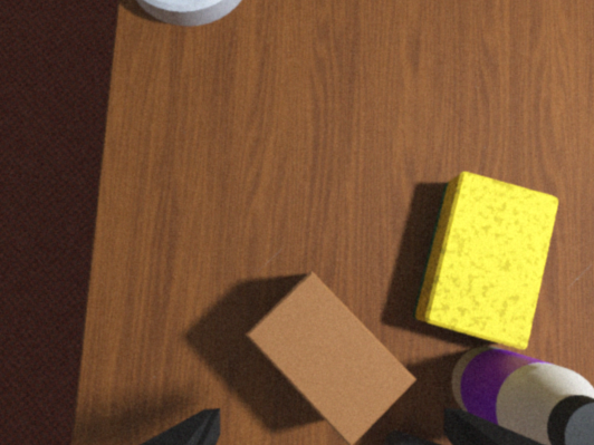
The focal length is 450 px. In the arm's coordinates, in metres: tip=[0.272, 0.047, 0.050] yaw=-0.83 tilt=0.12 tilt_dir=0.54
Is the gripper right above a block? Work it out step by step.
Block: pixel (331, 358)
Going straight down, the gripper lands at: (318, 375)
Error right in the image ~ 0.007 m
Error up in the image ~ 0.009 m
Image right, in the arm's axes = (cos(yaw), sin(yaw)) = (cos(-0.83), sin(-0.83)) = (0.675, -0.738)
Image up, in the arm's axes = (-sin(yaw), cos(yaw)) = (0.738, 0.675)
Move = error right * image right + error up * image up = 0.007 * (0.675, -0.738) + 0.009 * (0.738, 0.675) = (0.011, 0.001) m
New position = tip + move = (0.272, 0.047) + (0.011, 0.001) = (0.283, 0.048) m
Distance to move = sqrt(0.011**2 + 0.001**2) = 0.011 m
Lined up (within 0.02 m)? 0.011 < 0.02, so yes
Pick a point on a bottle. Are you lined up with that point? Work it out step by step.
Bottle: pixel (545, 406)
Going straight down, the gripper lands at: (318, 375)
Error right in the image ~ 0.099 m
Error up in the image ~ -0.008 m
Image right, in the arm's axes = (cos(yaw), sin(yaw)) = (cos(-0.83), sin(-0.83)) = (0.675, -0.738)
Image up, in the arm's axes = (-sin(yaw), cos(yaw)) = (0.738, 0.675)
Move = error right * image right + error up * image up = 0.099 * (0.675, -0.738) + (-0.008) * (0.738, 0.675) = (0.061, -0.078) m
New position = tip + move = (0.272, 0.047) + (0.061, -0.078) = (0.333, -0.031) m
Distance to move = sqrt(0.061**2 + (-0.078)**2) = 0.099 m
Lined up (within 0.02 m)? 0.099 >= 0.02, so no
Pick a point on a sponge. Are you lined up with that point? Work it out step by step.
Sponge: pixel (486, 259)
Going straight down, the gripper lands at: (318, 375)
Error right in the image ~ 0.102 m
Error up in the image ~ 0.061 m
Image right, in the arm's axes = (cos(yaw), sin(yaw)) = (cos(-0.83), sin(-0.83)) = (0.675, -0.738)
Image up, in the arm's axes = (-sin(yaw), cos(yaw)) = (0.738, 0.675)
Move = error right * image right + error up * image up = 0.102 * (0.675, -0.738) + 0.061 * (0.738, 0.675) = (0.114, -0.034) m
New position = tip + move = (0.272, 0.047) + (0.114, -0.034) = (0.386, 0.013) m
Distance to move = sqrt(0.114**2 + (-0.034)**2) = 0.119 m
Lined up (within 0.02 m)? 0.119 >= 0.02, so no
